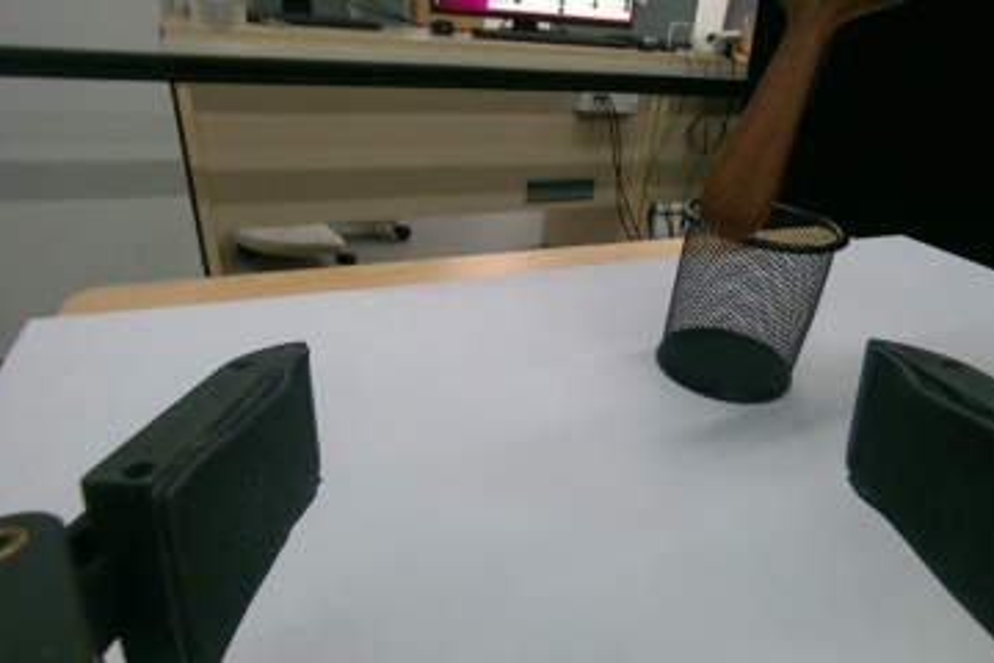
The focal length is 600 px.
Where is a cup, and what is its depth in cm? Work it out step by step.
Location: (749, 283)
Endpoints: (676, 287), (814, 314)
Span in pixels = sqrt((814 - 676)**2 + (314 - 287)**2) = 141 px
Real span ~ 7.6 cm
Depth = focal length * real span / span in pixels = 600 * 7.6 / 141 = 32.3 cm
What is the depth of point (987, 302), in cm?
51.6
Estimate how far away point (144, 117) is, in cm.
117.6
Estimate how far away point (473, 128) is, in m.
1.491
